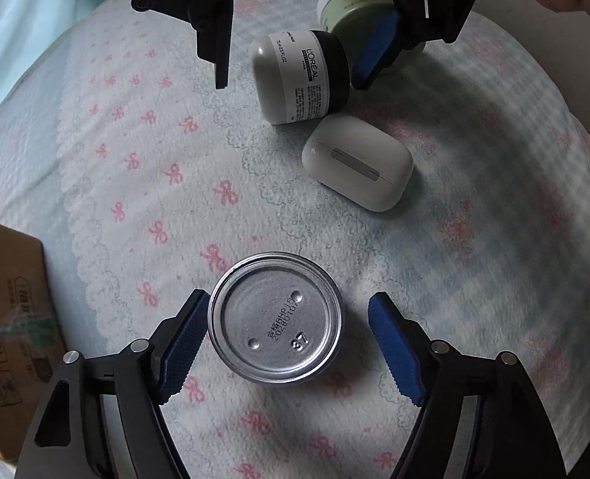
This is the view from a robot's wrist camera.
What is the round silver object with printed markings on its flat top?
A metal can

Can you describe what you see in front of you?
A silver metal can sits between black gripper fingers on a bed or table covered in quilted fabric with pink bows, with a white earbud-style case, a white L'Oréal jar, a greenish container, part of another gripper and a cardboard box nearby.

Find the depth of the spot at pixel (481, 125). Give it in centimeters.
12.7

Of the white earbud case at (356, 167) and the spot at pixel (225, 105), which lies nearer to the camera?
white earbud case at (356, 167)

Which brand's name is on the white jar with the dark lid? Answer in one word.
L'Oréal

